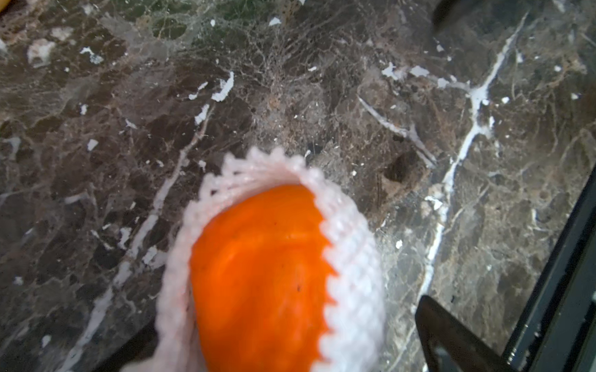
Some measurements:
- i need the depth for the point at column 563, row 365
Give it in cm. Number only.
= 16.0
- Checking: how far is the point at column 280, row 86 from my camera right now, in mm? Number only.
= 151
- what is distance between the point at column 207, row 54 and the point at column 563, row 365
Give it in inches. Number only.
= 12.2
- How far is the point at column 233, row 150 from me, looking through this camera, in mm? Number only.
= 142
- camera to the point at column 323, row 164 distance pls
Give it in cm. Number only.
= 14.9
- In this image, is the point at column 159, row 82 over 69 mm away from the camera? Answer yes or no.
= Yes.
